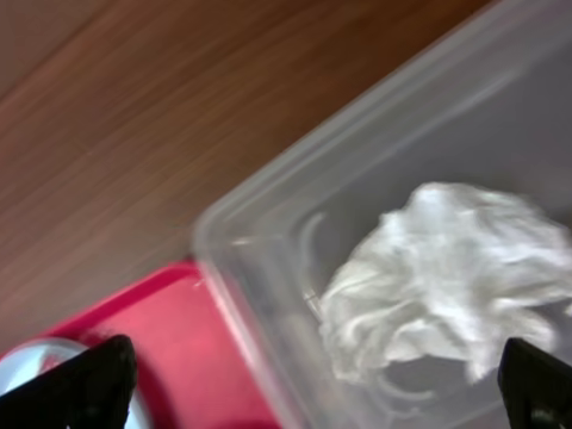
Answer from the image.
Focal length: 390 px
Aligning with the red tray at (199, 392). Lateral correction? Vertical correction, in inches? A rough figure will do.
left 4 and down 7
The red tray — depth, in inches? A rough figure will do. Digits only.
12
